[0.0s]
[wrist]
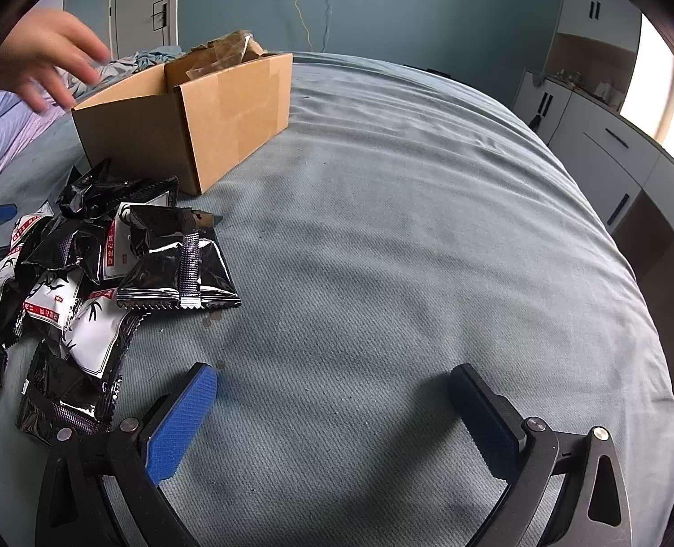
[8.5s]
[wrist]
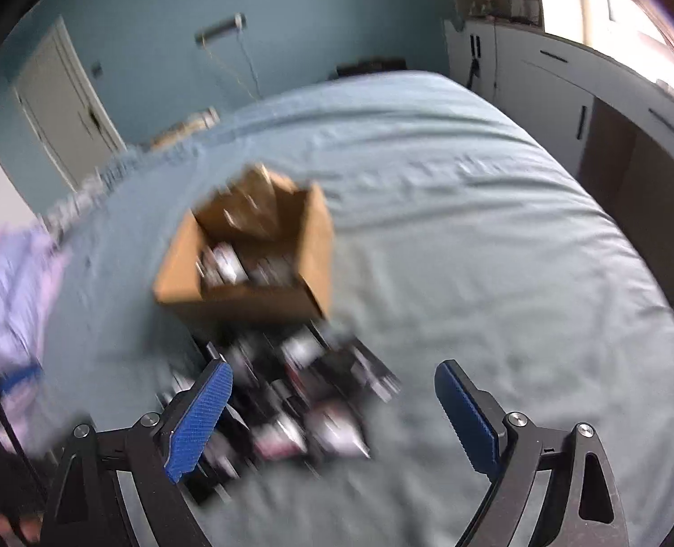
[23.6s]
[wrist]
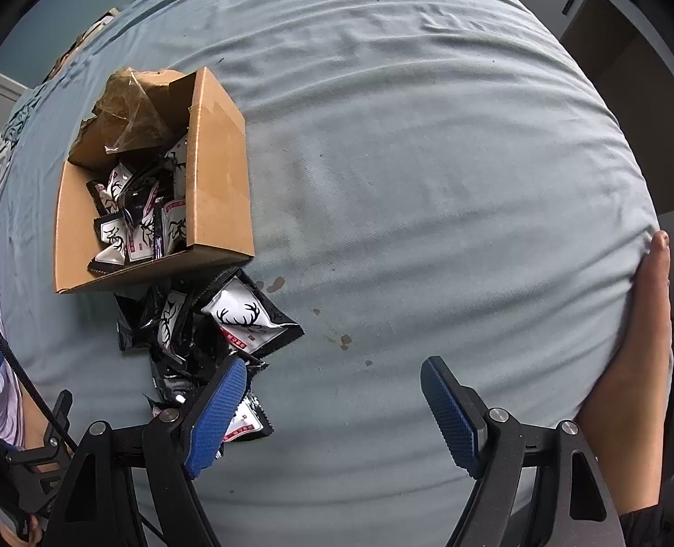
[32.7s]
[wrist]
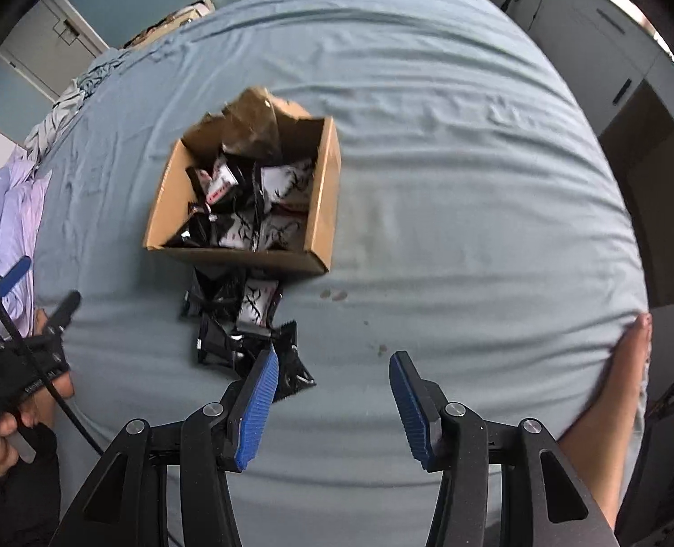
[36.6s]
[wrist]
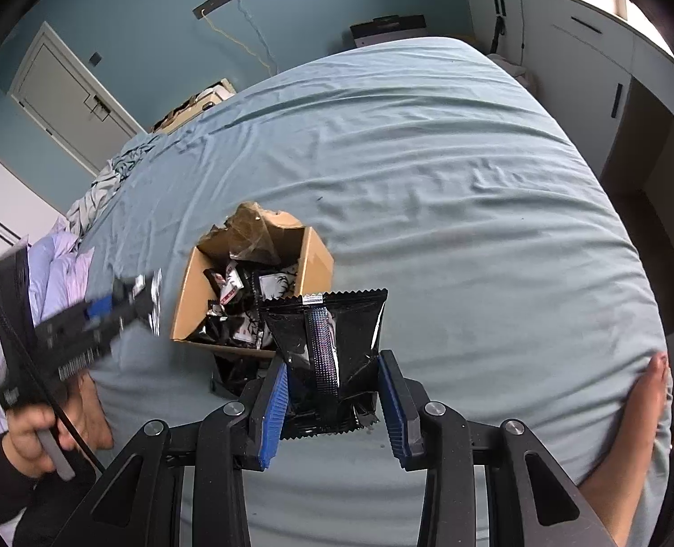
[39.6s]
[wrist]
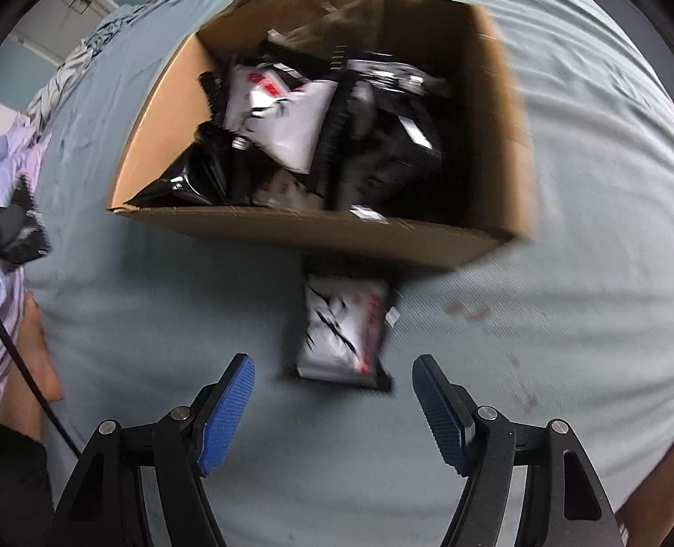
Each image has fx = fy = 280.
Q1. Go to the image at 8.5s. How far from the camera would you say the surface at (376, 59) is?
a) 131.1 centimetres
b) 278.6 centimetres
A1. a

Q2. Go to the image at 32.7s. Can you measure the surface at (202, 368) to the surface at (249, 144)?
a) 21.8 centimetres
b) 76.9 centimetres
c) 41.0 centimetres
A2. a

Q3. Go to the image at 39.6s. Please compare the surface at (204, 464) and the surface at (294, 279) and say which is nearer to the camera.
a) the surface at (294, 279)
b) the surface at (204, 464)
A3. b

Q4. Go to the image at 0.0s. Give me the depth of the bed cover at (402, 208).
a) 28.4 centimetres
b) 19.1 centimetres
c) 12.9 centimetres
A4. b

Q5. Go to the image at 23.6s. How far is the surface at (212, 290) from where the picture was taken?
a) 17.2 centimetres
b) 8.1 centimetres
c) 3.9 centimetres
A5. a

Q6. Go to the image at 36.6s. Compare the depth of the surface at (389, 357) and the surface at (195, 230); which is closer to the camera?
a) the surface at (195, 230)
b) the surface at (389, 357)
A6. b

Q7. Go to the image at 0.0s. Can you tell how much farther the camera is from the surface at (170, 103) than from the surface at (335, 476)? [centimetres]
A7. 2.7 centimetres.

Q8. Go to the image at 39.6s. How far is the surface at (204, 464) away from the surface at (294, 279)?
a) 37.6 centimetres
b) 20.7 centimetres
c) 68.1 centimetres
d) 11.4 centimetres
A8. d

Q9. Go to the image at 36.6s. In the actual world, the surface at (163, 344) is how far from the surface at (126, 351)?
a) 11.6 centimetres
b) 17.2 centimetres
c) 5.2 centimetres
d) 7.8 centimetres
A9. a

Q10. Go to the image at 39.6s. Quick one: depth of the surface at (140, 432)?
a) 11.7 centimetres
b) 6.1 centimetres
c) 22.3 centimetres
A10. b

